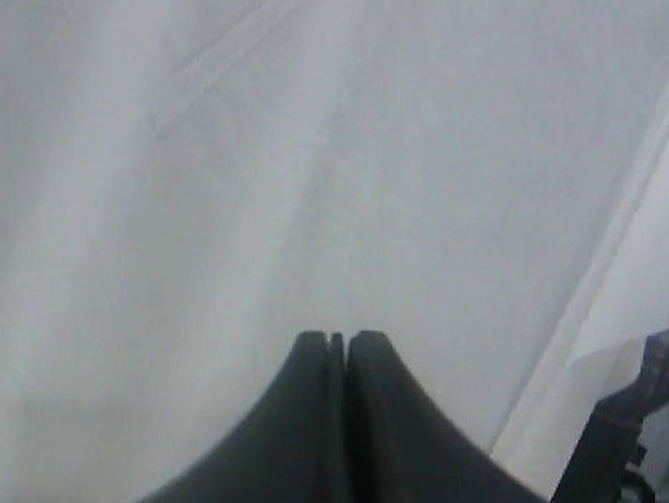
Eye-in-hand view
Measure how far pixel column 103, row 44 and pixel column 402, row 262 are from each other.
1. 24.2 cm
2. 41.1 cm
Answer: 2
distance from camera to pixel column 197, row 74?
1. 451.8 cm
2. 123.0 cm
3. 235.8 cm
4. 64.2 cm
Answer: 4
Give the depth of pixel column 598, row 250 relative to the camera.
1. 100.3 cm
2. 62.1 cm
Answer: 1
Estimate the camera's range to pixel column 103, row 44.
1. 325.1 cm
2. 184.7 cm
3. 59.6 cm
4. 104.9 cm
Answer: 3
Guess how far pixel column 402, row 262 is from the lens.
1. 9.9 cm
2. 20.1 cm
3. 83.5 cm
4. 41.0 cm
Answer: 3
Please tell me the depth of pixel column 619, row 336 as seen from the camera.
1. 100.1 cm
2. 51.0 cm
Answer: 1
